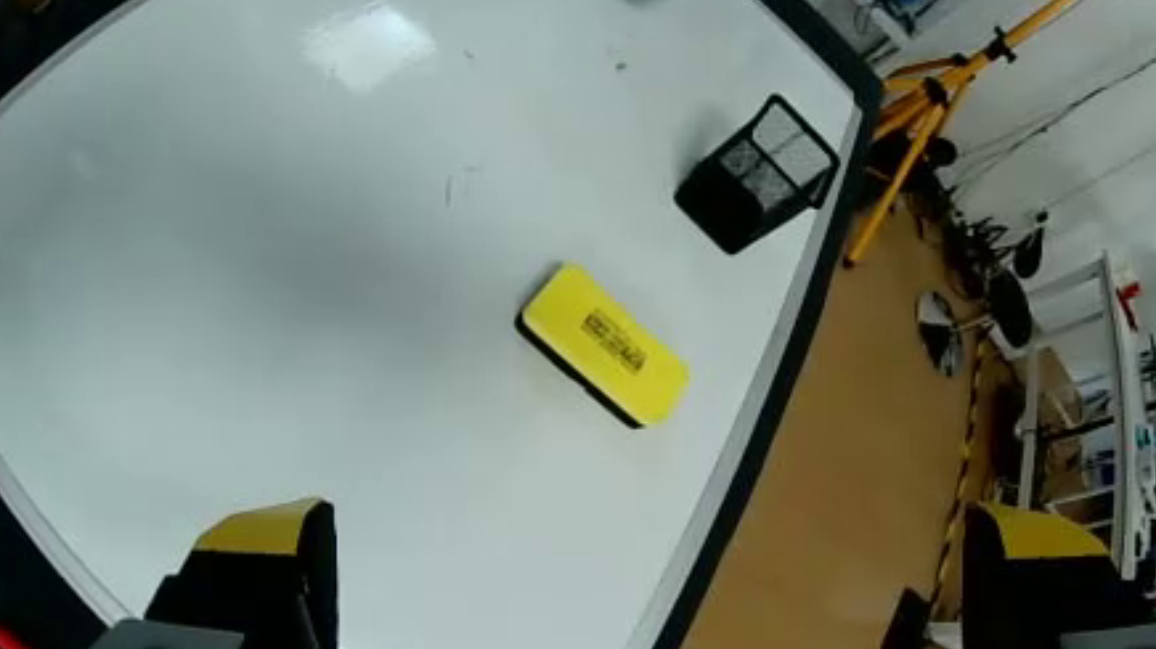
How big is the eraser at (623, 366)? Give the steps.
Real span ≈ 11.3 cm
Endpoints: (539, 288), (673, 413)
Apparent span = sqrt((673 - 539)^2 + (413 - 288)^2) = 183 px
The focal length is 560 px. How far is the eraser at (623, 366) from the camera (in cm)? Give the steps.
Distance = focal length * real span / apparent span = 560 * 11.3 / 183 = 34.6 cm
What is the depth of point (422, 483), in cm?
27.1
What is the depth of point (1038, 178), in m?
2.199
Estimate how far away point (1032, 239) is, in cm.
162.4
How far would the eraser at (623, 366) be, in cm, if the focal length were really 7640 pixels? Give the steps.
Distance = focal length * real span / apparent span = 7640 * 11.3 / 183 = 471.8 cm
